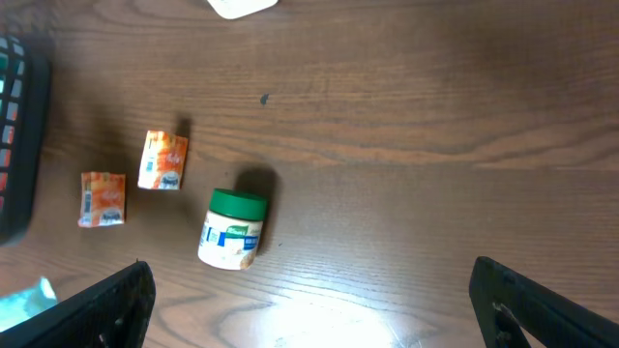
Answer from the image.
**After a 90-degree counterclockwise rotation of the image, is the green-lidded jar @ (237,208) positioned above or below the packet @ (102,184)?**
above

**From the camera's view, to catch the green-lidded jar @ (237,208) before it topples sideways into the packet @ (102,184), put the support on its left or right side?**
left

